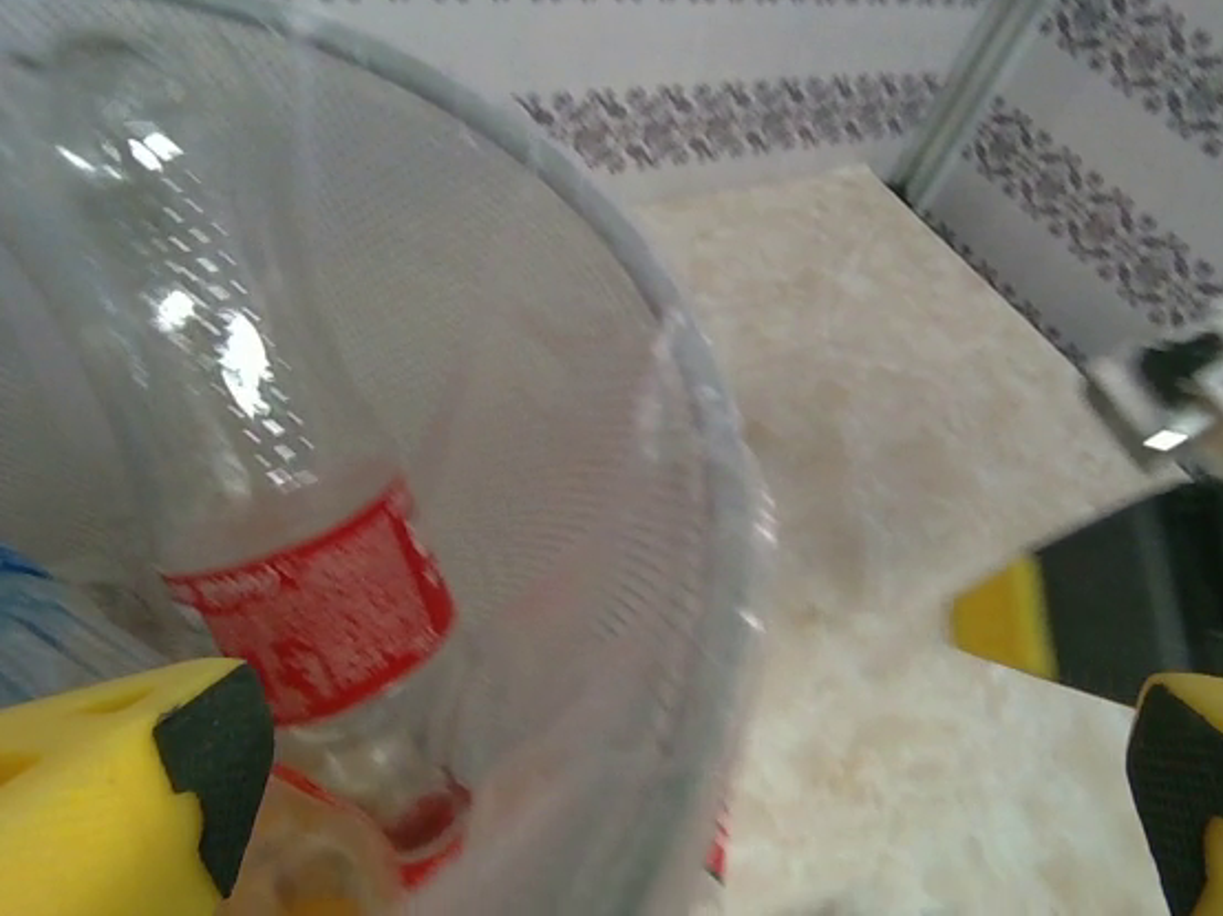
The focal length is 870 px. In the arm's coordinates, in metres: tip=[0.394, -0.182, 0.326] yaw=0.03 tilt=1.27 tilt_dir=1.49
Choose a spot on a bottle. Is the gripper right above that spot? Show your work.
Bottle: at (144, 215)
Going straight down, the gripper lands at: (631, 800)
Gap right in the picture: about -0.125 m
Gap up in the picture: about 0.148 m
Picture right, in the arm's axes = (cos(yaw), sin(yaw)) = (cos(0.03), sin(0.03)) = (1.000, 0.030)
Picture up, in the arm's axes = (-sin(yaw), cos(yaw)) = (-0.030, 1.000)
Move = gap right * picture right + gap up * picture up = -0.125 * (1.000, 0.030) + 0.148 * (-0.030, 1.000) = (-0.129, 0.144) m
Target = tip + move = (0.394, -0.182) + (-0.129, 0.144) = (0.265, -0.038) m
Distance to move = sqrt((-0.129)^2 + 0.144^2) = 0.193 m
Lined up (within 0.02 m)? 0.193 >= 0.02, so no
